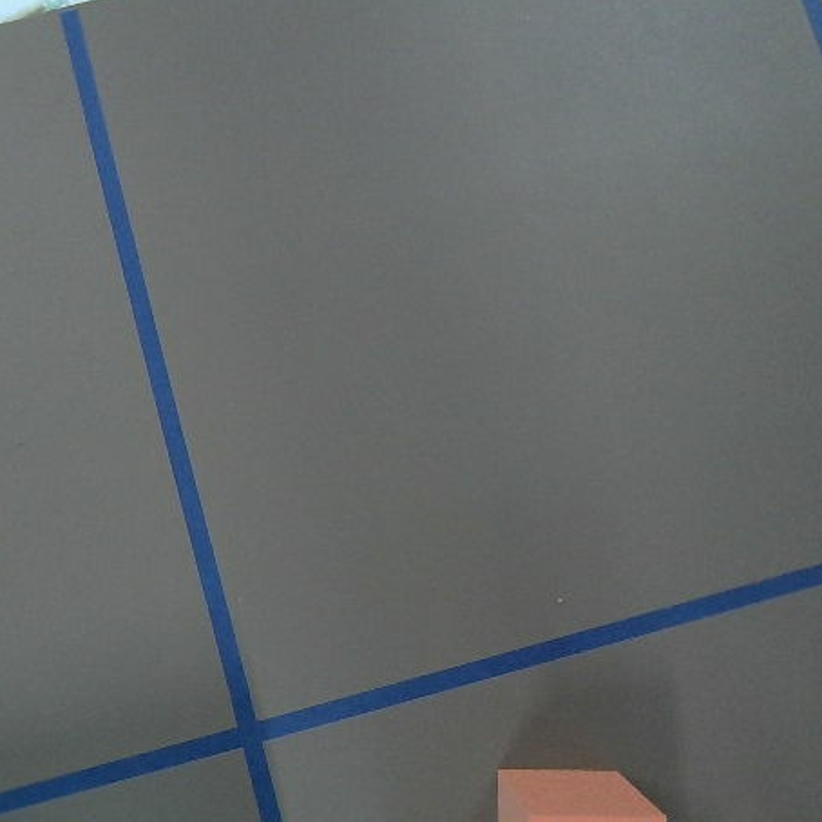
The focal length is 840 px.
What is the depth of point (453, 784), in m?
0.419
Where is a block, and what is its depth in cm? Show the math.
Position in the image: (535, 795)
Opposite edges: (498, 795), (643, 795)
Apparent size = 643 - 498 = 145 px
Physical size ≈ 6.5 cm
Depth = focal length × physical size / apparent size = 840 × 6.5 / 145 = 37.7 cm
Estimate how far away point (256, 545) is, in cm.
43.1
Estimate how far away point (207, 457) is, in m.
0.436
